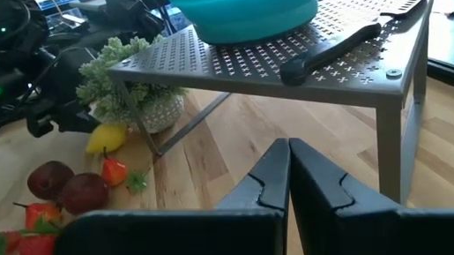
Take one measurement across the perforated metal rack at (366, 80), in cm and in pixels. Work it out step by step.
Actual size: about 36.9 cm
Edges: (134, 56), (423, 99)
Size in pixels = sqrt((423 - 134)^2 + (99 - 56)^2) = 292 px
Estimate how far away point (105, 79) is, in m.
0.371
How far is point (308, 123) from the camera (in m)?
0.385
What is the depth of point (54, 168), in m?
0.353
